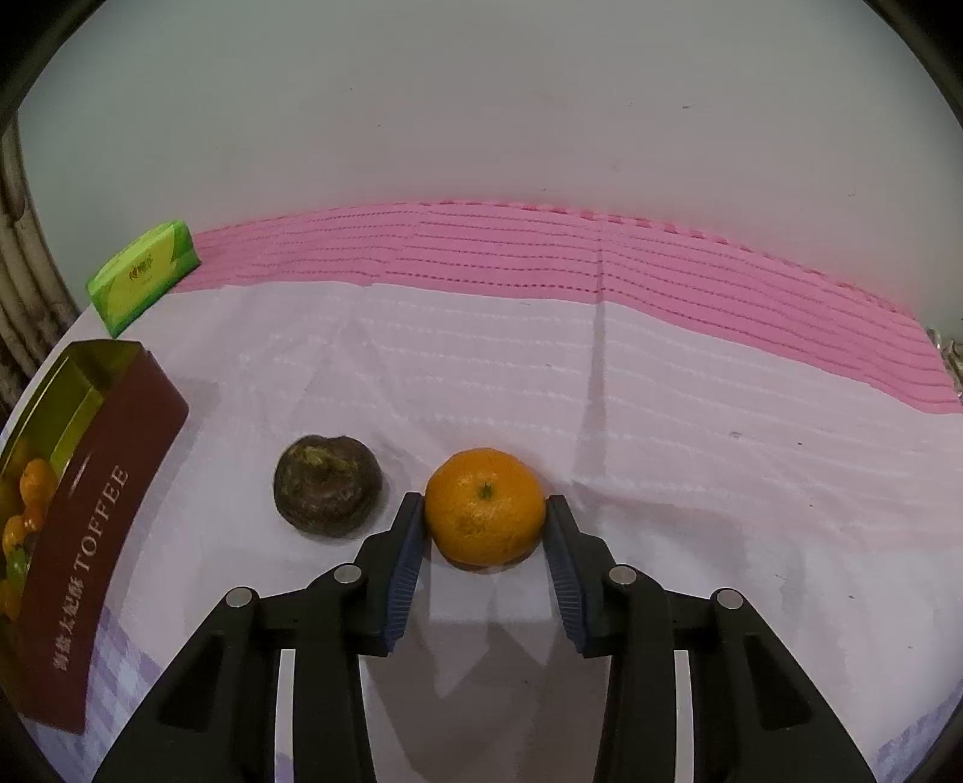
Input: How wide must the gripper open to fit around the small orange seen at (483, 499) in mm? A rough figure will do. Spell it out.
Output: Thirty-six millimetres
Input: what is distance between the small orange seen at (483, 499) and the dark fruit seen at (325, 479)
(in mm) A rough figure will do. Spell it out.
Output: Fifty-eight millimetres
Input: Compute the depth of the small orange seen at (483, 499) in camera coordinates. (in mm) A rough figure will do. Spell it out.
Output: One hundred one millimetres
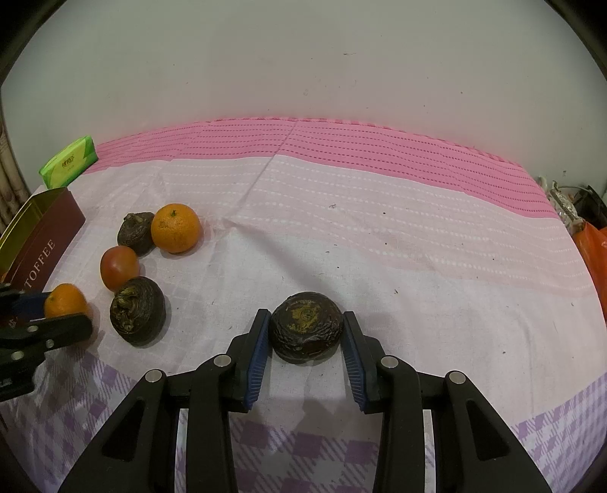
Input: How wide must the gripper open to fit around the dark wrinkled fruit seen at (306, 324) in mm? A rough figure will do. Spell it out.
Output: Thirty-seven millimetres
Input: what is distance between the dark wrinkled fruit seen at (306, 324) and the orange fruit seen at (175, 225)
(in mm) A rough figure will do. Spell it out.
Output: One hundred nine millimetres
Input: Compute the depth of the dark wrinkled fruit seen at (306, 324) in camera coordinates. (in mm) A rough figure will do. Spell it out.
Output: One hundred two millimetres
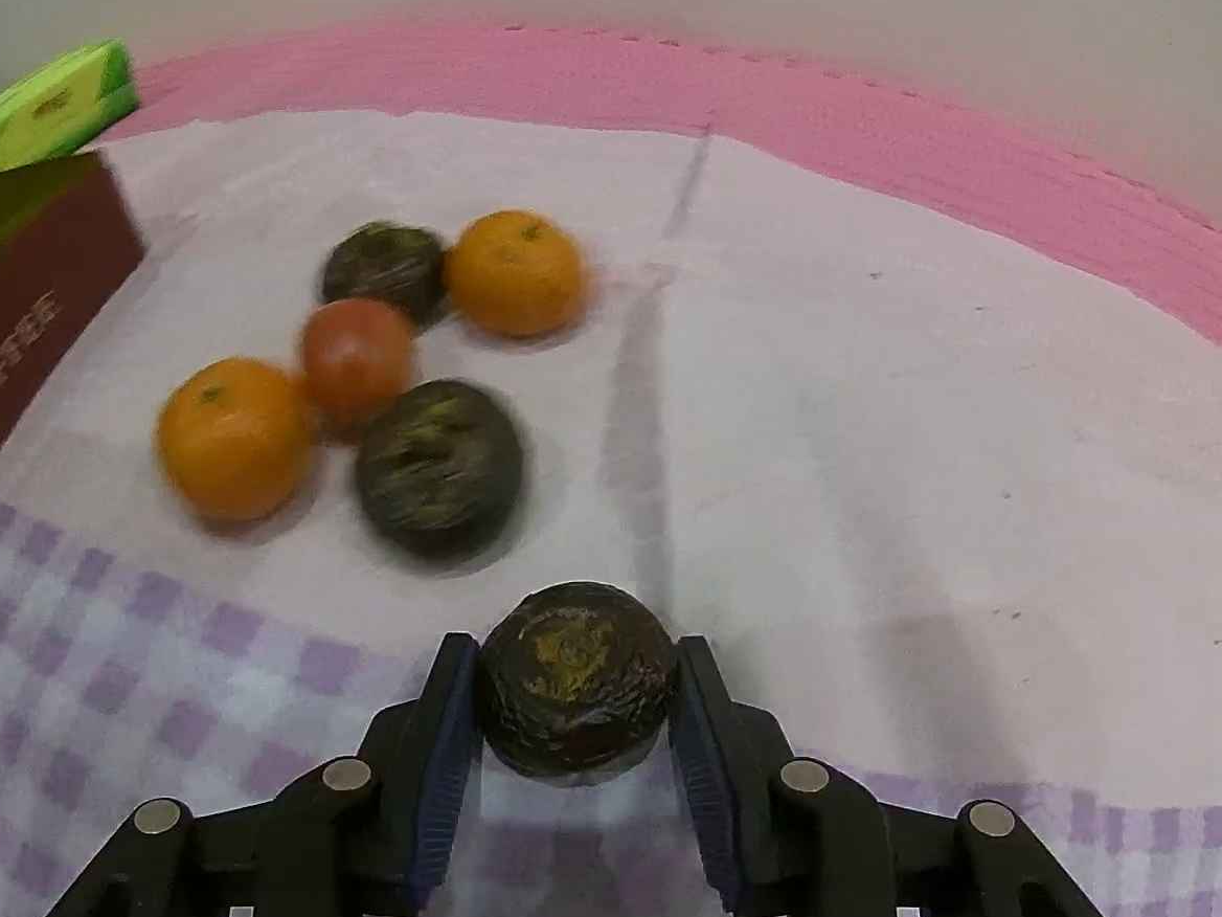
Input: How wide must the gripper open to fit around the orange fruit seen at (514, 270) in mm? A rough figure will do. Spell it out.
Output: Thirty-seven millimetres
Input: what is distance between the dark wrinkled fruit seen at (578, 676) and the orange fruit seen at (514, 270)
(in mm) A rough figure will do. Spell it out.
Output: One hundred six millimetres
Input: Compute the depth of the orange fruit seen at (514, 270) in camera coordinates. (in mm) A rough figure will do. Spell it out.
Output: One hundred sixty millimetres
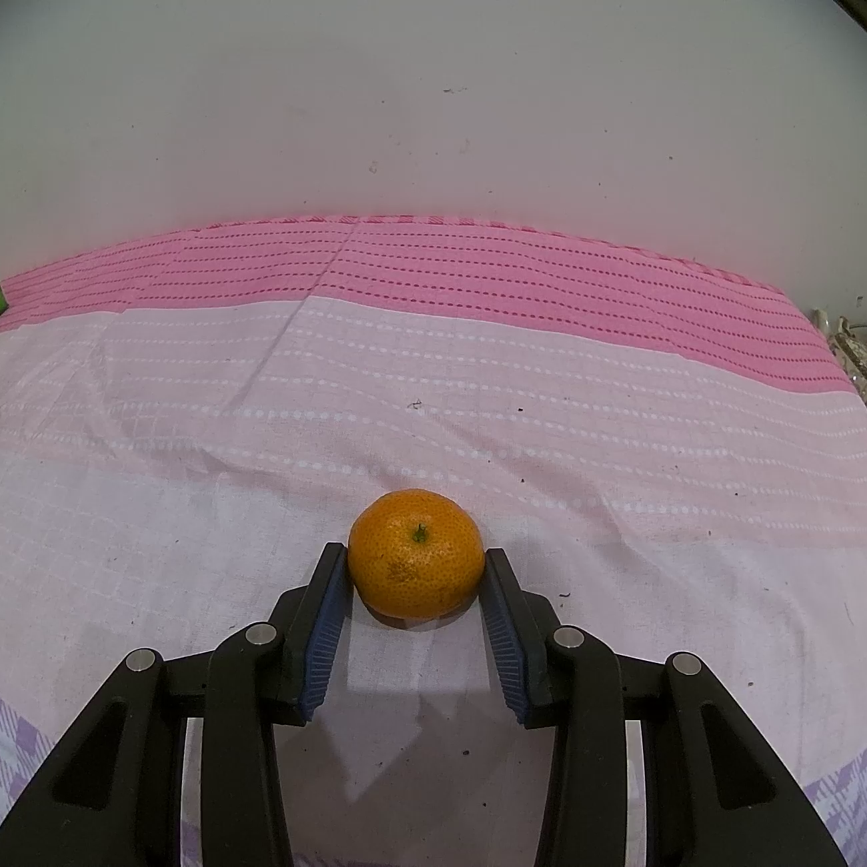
Input: How wide must the gripper open to fit around the large orange in mm? A rough figure will do. Spell it out.
Output: Thirty-six millimetres
Input: Compute the depth of the large orange in camera coordinates. (in mm) A rough figure will do. Spell it out.
Output: One hundred millimetres
